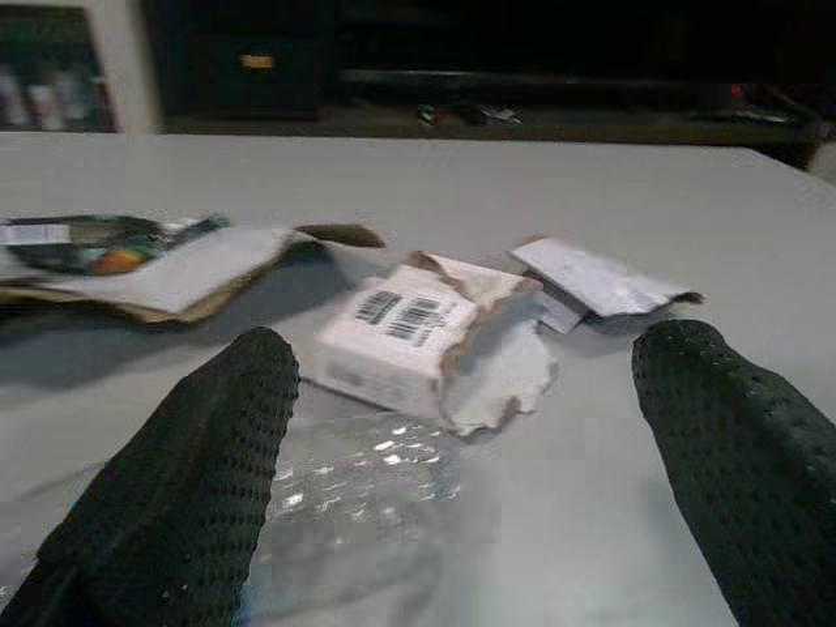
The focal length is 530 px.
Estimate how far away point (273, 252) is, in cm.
26.6
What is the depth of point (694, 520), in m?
0.08
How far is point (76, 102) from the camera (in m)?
1.02
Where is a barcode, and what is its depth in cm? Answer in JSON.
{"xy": [422, 310], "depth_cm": 23.5}
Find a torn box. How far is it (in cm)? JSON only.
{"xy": [436, 340], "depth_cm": 21.7}
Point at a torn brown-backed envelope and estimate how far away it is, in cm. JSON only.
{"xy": [190, 284], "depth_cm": 27.2}
